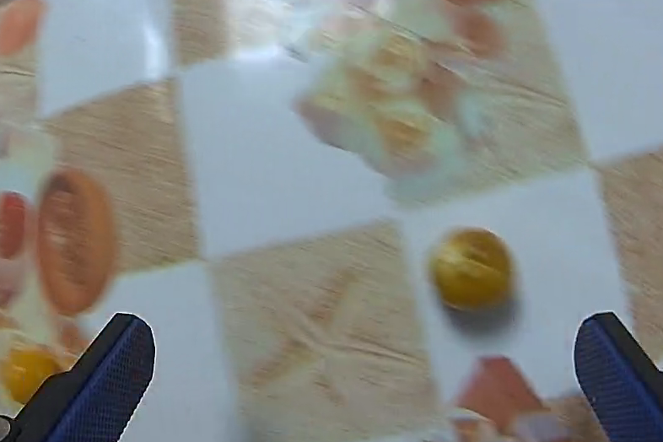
Q: Width of the small round yellow tomato at (471,261) please. In mm, please.
A: ~22 mm.
Q: How far is it from the yellow cherry tomato at (26,369) over to the small round yellow tomato at (471,261)? In mm, please.
A: ~152 mm.
Q: Give me the depth of the small round yellow tomato at (471,261). In mm, please.
A: ~132 mm.
